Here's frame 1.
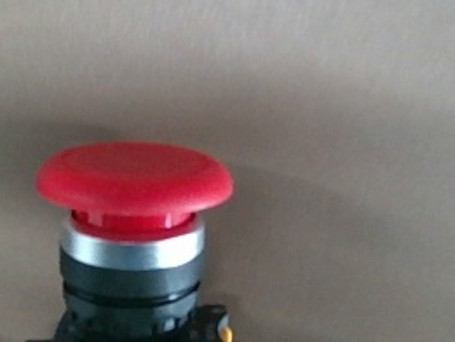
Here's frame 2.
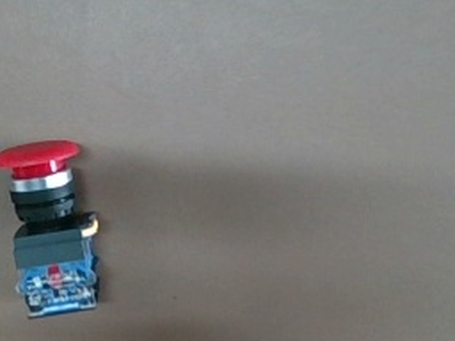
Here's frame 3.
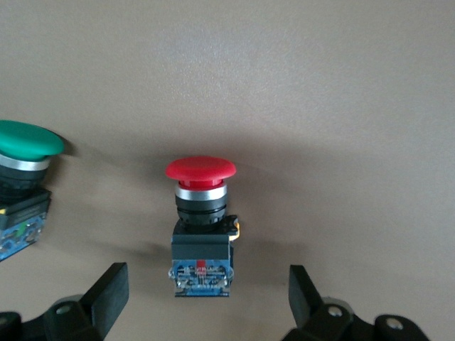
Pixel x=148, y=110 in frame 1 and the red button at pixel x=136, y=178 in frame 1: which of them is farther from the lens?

Pixel x=148, y=110 in frame 1

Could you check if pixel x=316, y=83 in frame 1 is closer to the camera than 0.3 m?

Yes

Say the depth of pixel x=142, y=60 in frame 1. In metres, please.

0.16 m

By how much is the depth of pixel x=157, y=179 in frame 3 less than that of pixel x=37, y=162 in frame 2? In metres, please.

0.12 m

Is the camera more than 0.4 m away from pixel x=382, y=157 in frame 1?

No

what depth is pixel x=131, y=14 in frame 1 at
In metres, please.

0.16 m

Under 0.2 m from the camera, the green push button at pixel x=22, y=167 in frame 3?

Yes

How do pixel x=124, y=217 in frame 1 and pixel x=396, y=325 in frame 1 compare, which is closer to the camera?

Pixel x=124, y=217 in frame 1

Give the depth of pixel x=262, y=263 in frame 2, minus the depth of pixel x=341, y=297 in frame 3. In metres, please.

0.16 m

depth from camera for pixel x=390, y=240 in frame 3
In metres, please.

0.18 m

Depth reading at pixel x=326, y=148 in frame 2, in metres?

0.34 m

